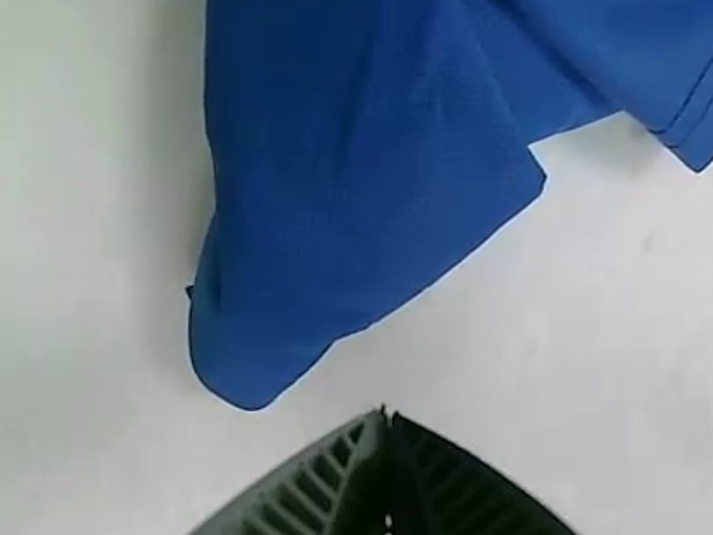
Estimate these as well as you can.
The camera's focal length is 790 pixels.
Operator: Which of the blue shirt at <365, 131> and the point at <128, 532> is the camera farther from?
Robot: The point at <128, 532>
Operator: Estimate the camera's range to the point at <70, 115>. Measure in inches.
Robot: 10.3 in
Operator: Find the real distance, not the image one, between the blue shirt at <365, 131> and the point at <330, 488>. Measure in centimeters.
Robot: 10.2 cm
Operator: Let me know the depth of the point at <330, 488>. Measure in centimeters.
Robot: 10.8 cm
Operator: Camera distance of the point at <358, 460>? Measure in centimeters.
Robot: 11.4 cm
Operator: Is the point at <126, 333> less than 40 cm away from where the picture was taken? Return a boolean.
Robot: True
